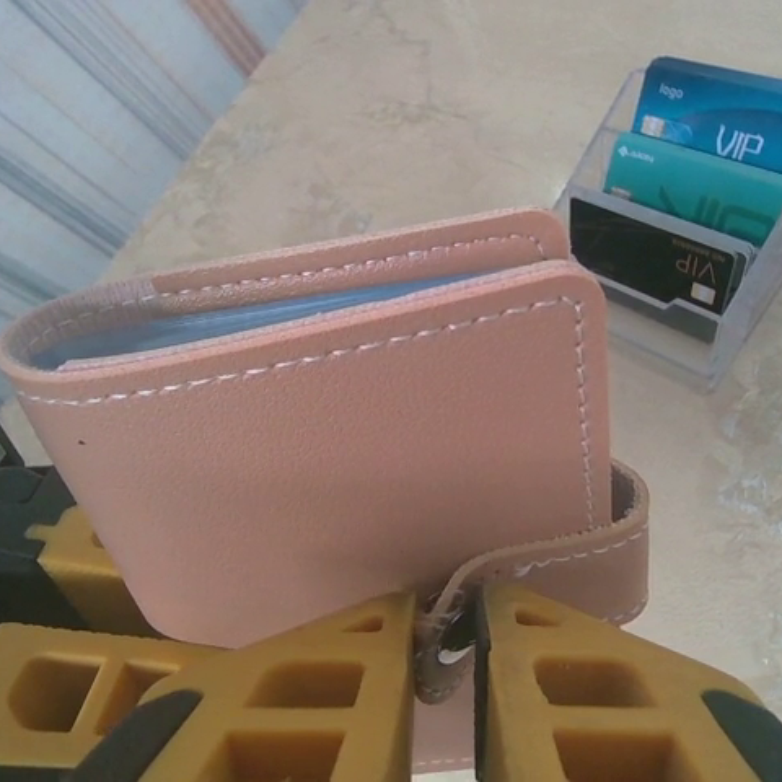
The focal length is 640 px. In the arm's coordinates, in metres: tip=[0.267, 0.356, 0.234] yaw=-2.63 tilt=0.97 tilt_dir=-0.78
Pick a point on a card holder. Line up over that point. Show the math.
Card holder: at (336, 455)
Spot straight below the gripper: (452, 618)
Offset right in the image ≈ -0.002 m
Offset up in the image ≈ 0.015 m
Image right, in the arm's axes = (cos(yaw), sin(yaw)) = (cos(-2.63), sin(-2.63)) = (-0.872, -0.490)
Image up, in the arm's axes = (-sin(yaw), cos(yaw)) = (0.490, -0.872)
Move = offset right · image right + offset up · image up = -0.002 · (-0.872, -0.490) + 0.015 · (0.490, -0.872) = (0.009, -0.012) m
New position = tip + move = (0.267, 0.356) + (0.009, -0.012) = (0.276, 0.344) m
Distance to move = √(0.009² + (-0.012)²) = 0.015 m
Lined up before moving (within 0.02 m)? 0.015 < 0.02, so yes
